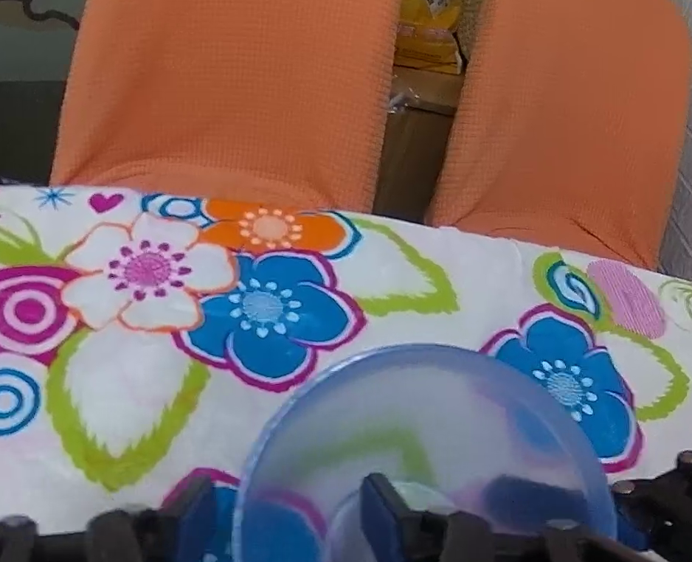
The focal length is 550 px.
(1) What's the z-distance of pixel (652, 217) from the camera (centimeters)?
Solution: Approx. 77.1 cm
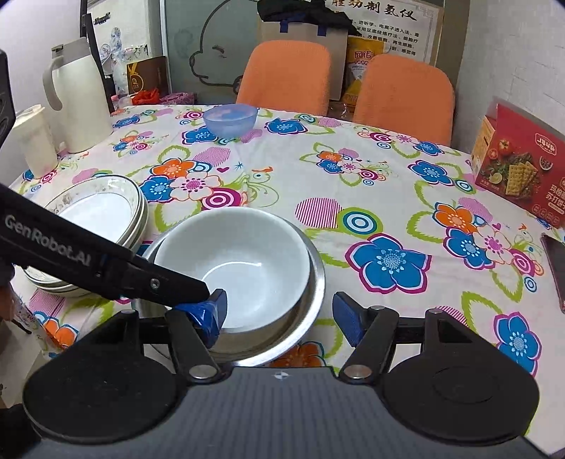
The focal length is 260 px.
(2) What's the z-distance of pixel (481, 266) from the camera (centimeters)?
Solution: Approx. 25.4 cm
